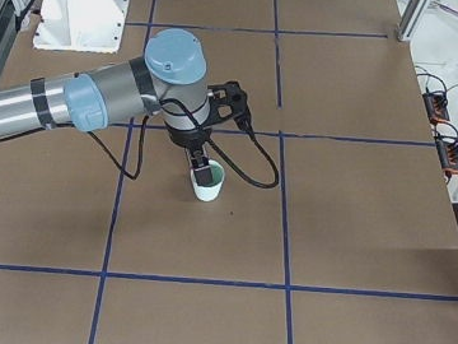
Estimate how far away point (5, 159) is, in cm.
119.1
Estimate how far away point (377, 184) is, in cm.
115.6
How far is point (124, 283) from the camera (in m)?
1.01
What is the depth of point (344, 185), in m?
1.15
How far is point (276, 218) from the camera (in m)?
1.10
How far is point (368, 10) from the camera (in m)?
1.52
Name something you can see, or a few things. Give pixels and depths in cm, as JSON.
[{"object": "white mounting column", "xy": [75, 10], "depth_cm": 136.0}]
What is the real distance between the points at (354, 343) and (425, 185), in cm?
43.9
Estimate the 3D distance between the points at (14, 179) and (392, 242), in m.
0.91
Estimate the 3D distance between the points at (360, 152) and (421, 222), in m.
0.22
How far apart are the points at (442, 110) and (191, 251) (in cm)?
87.1
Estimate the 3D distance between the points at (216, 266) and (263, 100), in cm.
49.9
